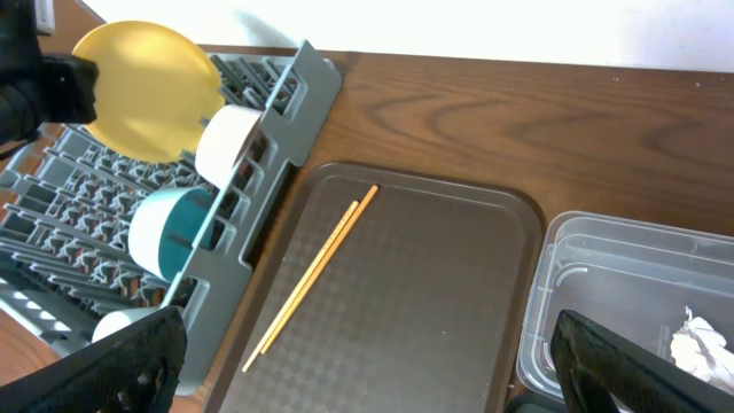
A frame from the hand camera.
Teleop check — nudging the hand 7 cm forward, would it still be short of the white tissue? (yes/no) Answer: yes
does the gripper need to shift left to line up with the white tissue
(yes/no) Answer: no
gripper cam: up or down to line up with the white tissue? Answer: down
